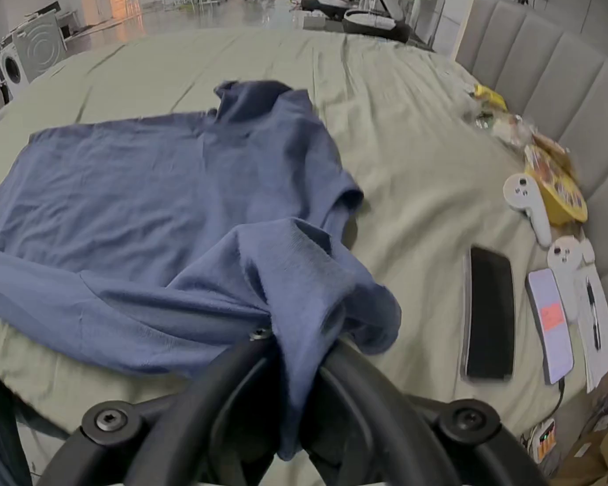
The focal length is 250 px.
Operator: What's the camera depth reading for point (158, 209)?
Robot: The camera is 258 millimeters from point (158, 209).
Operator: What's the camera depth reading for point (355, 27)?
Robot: The camera is 1871 millimeters from point (355, 27).
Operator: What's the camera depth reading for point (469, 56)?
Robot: The camera is 623 millimeters from point (469, 56).
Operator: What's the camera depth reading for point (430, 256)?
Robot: The camera is 268 millimeters from point (430, 256).
